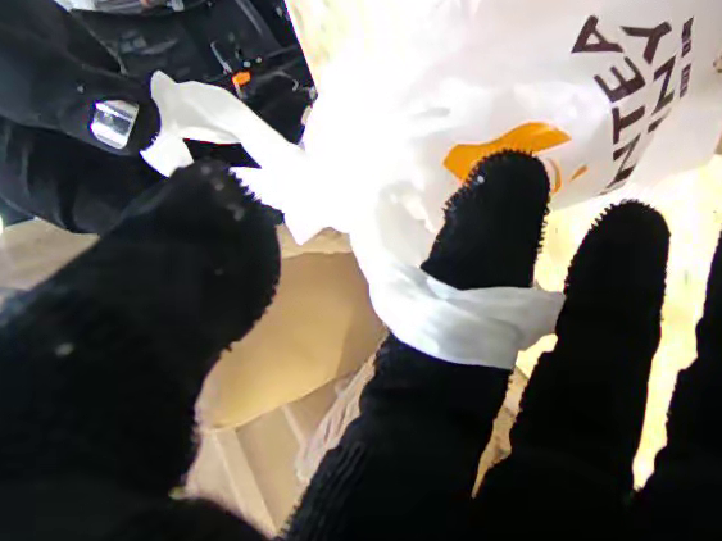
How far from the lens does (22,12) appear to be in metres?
0.29

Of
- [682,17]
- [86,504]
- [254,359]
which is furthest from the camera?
[254,359]

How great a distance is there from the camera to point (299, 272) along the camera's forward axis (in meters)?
0.84

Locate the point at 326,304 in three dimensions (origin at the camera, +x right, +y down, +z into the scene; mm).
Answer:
(-33, 35, 775)

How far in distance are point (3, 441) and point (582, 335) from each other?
8.7 centimetres

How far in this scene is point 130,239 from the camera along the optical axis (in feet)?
0.27

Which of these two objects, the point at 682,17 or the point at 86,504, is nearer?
the point at 86,504

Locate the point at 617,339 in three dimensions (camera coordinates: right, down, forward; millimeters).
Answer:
(45, 12, 118)

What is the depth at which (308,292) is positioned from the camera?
0.80 m

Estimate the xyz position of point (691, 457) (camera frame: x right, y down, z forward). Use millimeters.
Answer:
(53, 30, 107)

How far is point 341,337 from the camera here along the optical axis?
72.6 cm

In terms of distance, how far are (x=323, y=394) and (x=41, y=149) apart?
42.2 cm

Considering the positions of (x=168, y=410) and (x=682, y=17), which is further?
(x=682, y=17)

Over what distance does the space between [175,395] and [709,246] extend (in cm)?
27.8

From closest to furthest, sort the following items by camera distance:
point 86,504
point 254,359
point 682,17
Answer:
point 86,504 → point 682,17 → point 254,359

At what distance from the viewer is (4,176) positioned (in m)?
0.29

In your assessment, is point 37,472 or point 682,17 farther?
point 682,17

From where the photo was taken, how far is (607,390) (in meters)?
0.12

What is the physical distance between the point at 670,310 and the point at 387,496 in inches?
11.38

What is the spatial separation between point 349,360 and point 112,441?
0.63m

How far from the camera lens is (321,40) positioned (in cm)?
73.0

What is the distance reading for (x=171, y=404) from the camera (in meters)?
0.08
